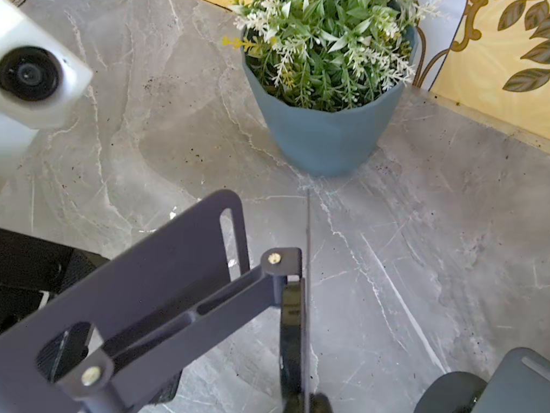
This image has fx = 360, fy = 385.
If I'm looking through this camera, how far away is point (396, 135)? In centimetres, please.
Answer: around 38.5 centimetres
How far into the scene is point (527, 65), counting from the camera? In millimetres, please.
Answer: around 341 millimetres
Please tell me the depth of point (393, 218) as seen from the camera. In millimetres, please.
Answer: around 351 millimetres
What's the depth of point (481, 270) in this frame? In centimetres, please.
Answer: around 32.4 centimetres
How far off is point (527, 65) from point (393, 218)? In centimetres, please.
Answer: around 19.1 centimetres
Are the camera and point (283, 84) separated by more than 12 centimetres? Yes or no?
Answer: yes
